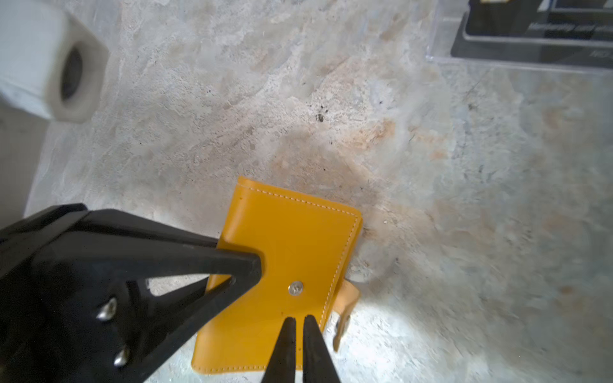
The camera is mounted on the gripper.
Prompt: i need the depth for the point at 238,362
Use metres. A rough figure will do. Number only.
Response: 0.13

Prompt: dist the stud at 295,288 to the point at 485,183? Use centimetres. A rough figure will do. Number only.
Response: 12

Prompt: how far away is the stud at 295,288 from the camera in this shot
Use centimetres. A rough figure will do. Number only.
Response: 13

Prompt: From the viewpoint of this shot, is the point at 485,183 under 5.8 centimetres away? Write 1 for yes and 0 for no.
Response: 0

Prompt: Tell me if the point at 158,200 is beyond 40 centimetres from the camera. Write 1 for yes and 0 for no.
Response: 0

